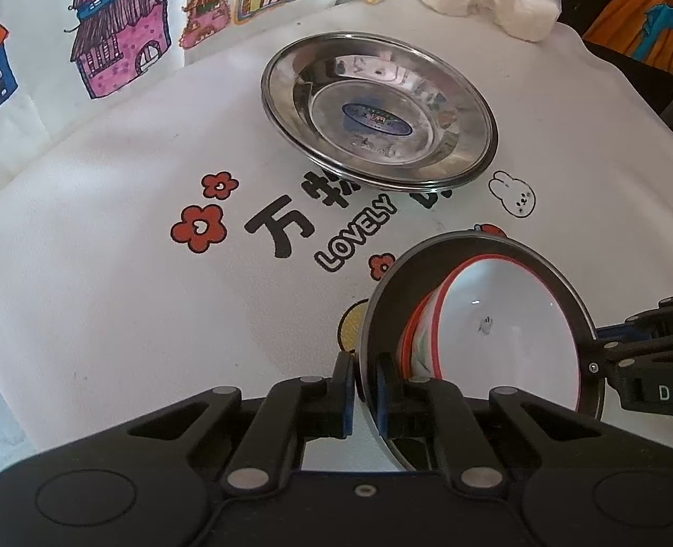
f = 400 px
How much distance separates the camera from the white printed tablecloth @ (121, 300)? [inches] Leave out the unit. 7.5
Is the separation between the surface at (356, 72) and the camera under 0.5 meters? Yes.
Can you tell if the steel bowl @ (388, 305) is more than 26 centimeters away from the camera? No.
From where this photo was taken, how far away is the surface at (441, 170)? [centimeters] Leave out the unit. 23.3
